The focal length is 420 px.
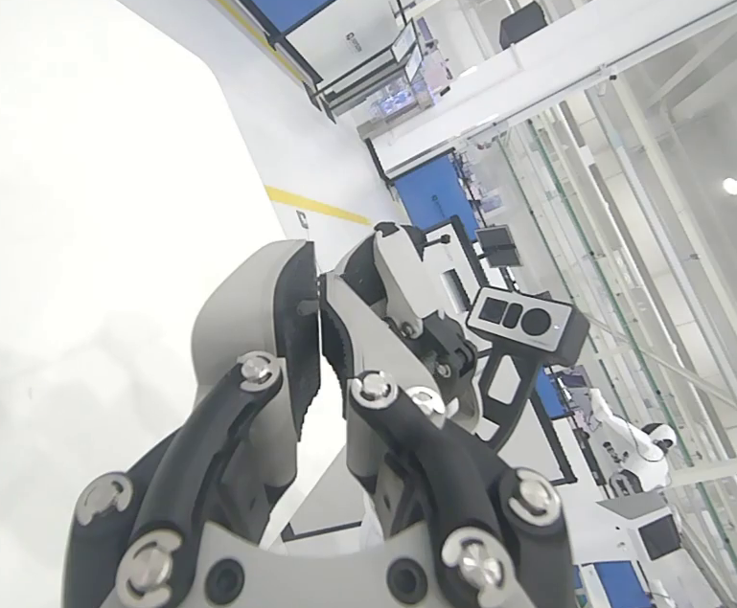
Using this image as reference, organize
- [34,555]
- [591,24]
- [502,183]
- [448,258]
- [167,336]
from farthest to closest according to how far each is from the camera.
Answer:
[502,183] → [591,24] → [448,258] → [167,336] → [34,555]

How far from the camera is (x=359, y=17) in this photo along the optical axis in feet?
10.195

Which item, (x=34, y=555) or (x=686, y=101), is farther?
(x=686, y=101)

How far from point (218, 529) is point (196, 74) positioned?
2.071ft

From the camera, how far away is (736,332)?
408.6 centimetres

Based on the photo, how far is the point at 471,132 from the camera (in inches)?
130.20

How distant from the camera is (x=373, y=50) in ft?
11.545

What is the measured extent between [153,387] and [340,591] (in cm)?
29.6

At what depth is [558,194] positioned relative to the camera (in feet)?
14.727

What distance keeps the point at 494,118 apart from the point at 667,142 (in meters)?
1.724

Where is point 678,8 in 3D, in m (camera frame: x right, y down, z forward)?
(1.707, -1.686, 2.486)

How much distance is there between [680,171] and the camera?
391.9cm

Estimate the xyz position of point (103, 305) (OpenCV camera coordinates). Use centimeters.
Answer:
(-19.3, 0.1, 28.5)

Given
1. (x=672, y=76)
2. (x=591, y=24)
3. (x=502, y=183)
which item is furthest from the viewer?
(x=502, y=183)

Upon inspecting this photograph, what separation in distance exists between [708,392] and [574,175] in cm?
224.0

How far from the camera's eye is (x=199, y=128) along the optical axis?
0.497m

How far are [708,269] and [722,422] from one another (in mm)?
1522

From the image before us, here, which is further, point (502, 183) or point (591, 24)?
point (502, 183)

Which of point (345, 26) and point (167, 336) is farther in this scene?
point (345, 26)

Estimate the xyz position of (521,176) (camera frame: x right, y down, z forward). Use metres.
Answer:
(1.496, -1.323, 4.441)

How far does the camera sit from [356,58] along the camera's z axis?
11.675 ft

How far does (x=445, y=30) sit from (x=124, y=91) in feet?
13.832

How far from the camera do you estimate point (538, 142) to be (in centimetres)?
433.1
